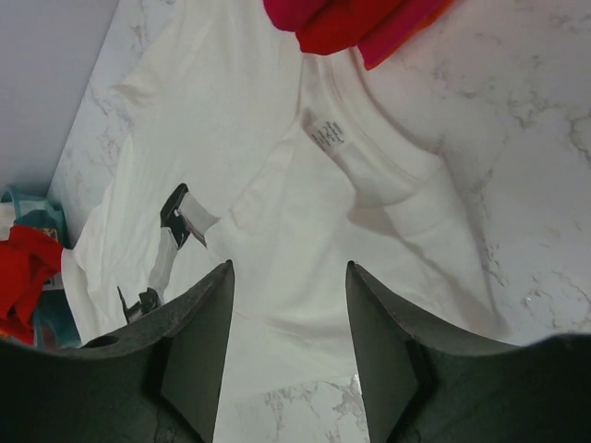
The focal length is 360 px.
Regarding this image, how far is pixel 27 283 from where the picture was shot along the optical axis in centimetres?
57.1

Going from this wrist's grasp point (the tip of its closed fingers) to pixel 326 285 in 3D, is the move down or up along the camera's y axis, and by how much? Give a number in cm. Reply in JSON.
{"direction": "down", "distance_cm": 2.8}

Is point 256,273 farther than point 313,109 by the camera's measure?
Yes

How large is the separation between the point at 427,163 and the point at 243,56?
0.682 feet

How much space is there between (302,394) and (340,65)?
0.264m

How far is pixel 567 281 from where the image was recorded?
178 millimetres

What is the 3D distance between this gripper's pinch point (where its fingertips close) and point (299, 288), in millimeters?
154

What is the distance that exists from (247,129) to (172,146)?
0.449 ft

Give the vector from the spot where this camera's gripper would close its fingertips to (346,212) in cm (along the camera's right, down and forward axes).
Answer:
(4.1, -2.8, 11.6)

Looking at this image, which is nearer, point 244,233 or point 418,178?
point 418,178

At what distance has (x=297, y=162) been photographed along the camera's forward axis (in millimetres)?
291

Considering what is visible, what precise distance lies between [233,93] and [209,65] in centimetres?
5.5

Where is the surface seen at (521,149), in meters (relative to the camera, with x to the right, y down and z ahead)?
(0.120, -0.039, 0.189)

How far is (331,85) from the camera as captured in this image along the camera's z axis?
0.268 meters

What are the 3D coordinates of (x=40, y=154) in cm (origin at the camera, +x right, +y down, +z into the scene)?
(-50.5, -13.5, 71.0)

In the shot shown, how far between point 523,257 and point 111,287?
0.567 m

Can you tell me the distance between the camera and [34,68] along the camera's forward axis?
553mm

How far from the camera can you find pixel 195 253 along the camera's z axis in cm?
40.4

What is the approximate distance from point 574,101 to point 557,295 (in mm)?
97

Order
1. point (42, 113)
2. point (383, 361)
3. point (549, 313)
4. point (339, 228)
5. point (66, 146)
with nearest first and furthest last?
point (383, 361), point (549, 313), point (339, 228), point (42, 113), point (66, 146)

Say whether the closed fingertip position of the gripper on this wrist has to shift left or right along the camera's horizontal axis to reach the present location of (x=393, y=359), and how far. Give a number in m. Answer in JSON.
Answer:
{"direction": "right", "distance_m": 0.025}

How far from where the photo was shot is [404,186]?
234 mm

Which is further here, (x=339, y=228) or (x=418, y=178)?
(x=339, y=228)

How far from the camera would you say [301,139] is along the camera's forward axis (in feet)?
0.939

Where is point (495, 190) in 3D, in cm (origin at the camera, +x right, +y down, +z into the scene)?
(11.2, -1.8, 19.8)

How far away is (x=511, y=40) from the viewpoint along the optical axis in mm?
190

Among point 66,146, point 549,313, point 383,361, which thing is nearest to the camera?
point 383,361
